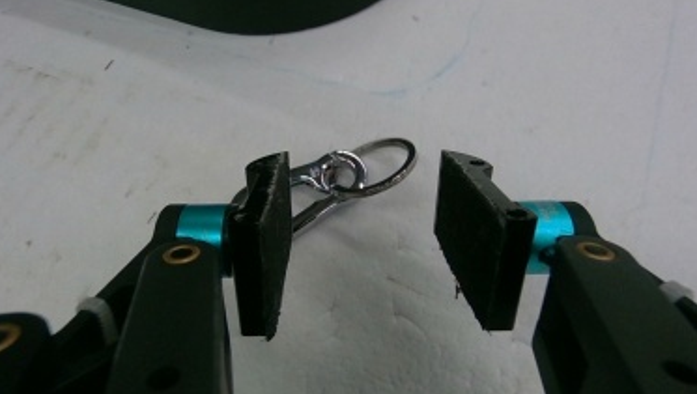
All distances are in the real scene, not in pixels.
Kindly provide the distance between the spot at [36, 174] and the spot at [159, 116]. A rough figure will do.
They're about 5 centimetres apart.
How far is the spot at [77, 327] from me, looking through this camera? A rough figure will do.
6 centimetres from the camera.
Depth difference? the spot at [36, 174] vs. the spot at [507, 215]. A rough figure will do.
My estimate is 7 centimetres.
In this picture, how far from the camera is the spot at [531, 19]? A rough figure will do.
Its depth is about 17 centimetres.
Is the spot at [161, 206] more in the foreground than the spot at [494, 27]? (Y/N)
Y
